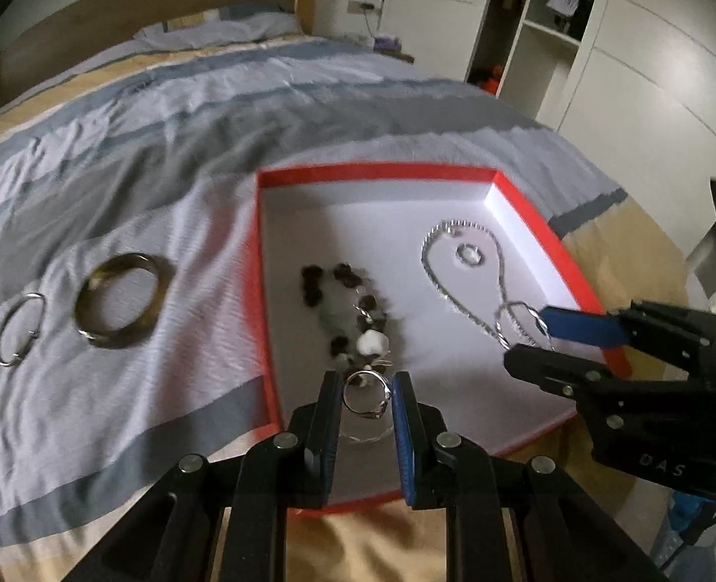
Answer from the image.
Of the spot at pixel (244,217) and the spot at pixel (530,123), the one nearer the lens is the spot at pixel (244,217).
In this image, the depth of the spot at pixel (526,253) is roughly 0.229 m.
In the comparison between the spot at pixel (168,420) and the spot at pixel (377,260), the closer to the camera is the spot at pixel (168,420).
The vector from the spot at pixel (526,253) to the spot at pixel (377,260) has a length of 0.127 m.
